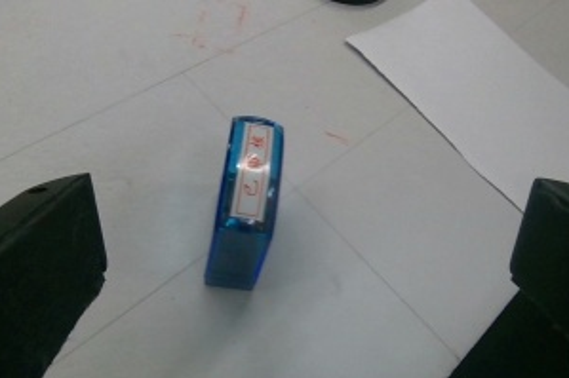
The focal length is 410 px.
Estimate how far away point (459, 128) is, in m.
0.239
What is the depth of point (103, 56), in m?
0.219
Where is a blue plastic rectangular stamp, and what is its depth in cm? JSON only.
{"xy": [254, 166], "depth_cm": 13.5}
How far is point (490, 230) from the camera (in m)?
0.211
